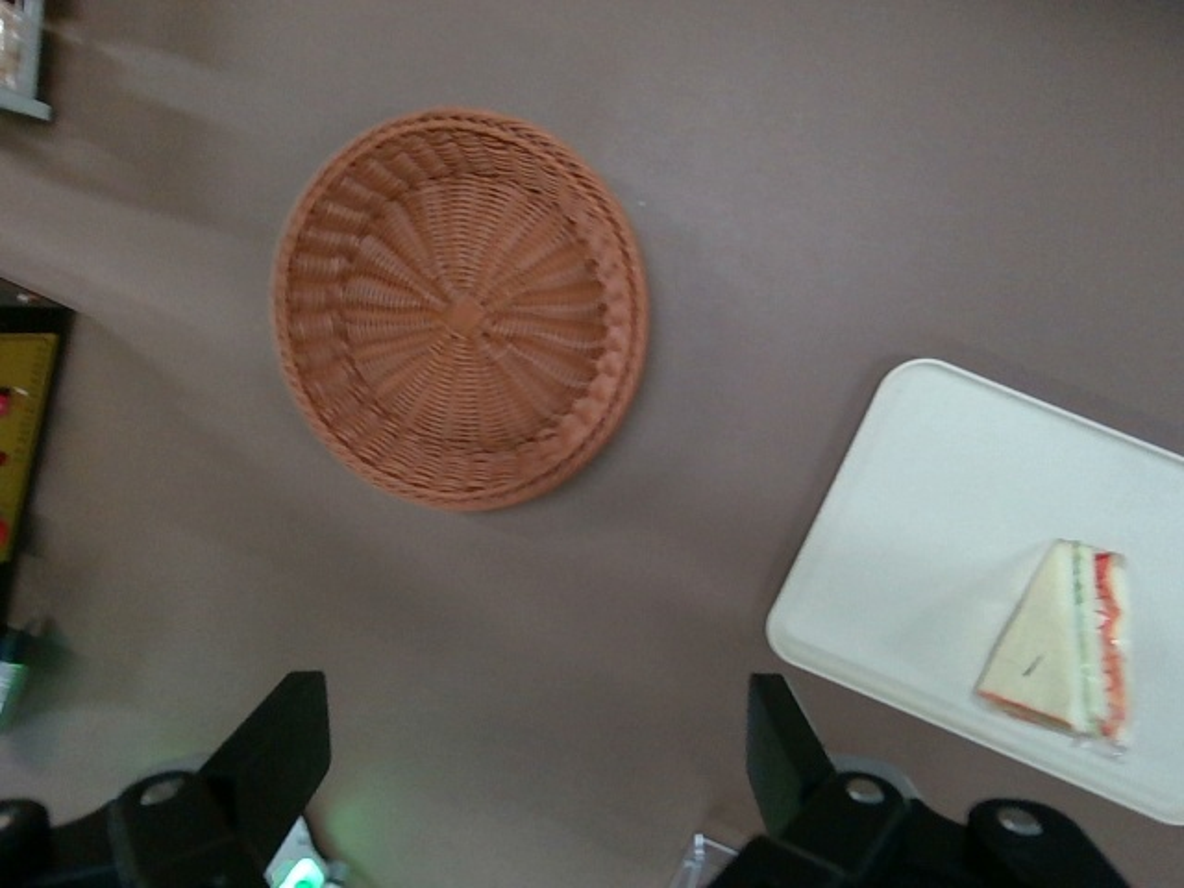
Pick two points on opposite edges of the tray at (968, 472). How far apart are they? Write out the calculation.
Physical span ~ 26.6 cm
Opposite edges: (968, 736), (1101, 425)
Apparent span = sqrt((1101 - 968)**2 + (736 - 425)**2) = 338 px
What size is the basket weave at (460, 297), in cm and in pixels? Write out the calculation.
Physical span ~ 28.9 cm
Opposite edges: (460, 111), (460, 509)
Apparent span = 509 - 111 = 398 px
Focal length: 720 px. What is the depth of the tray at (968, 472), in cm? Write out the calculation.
Depth = focal length * physical span / apparent span = 720 * 26.6 / 338 = 56.7 cm
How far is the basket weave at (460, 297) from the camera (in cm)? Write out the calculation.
Depth = focal length * physical span / apparent span = 720 * 28.9 / 398 = 52.3 cm
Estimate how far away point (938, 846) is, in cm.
9.9
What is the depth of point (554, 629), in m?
0.622
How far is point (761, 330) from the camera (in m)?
0.552
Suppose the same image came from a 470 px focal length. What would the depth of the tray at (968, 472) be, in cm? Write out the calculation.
Depth = focal length * physical span / apparent span = 470 * 26.6 / 338 = 37.0 cm
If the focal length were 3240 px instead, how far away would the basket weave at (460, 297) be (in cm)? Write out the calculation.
Depth = focal length * physical span / apparent span = 3240 * 28.9 / 398 = 235.3 cm
